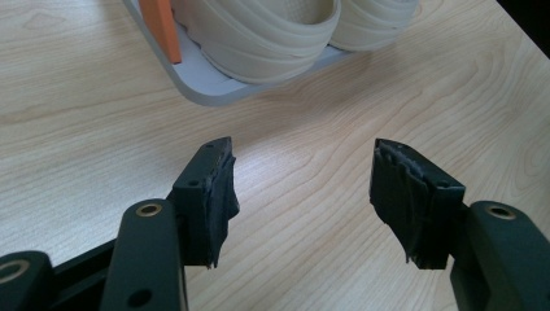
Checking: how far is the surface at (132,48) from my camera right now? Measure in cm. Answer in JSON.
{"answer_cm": 18.2}
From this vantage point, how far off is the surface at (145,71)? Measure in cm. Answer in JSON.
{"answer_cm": 17.8}
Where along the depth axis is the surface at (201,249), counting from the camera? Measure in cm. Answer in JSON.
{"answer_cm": 7.6}
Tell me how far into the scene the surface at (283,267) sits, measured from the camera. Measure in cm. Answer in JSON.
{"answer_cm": 16.0}
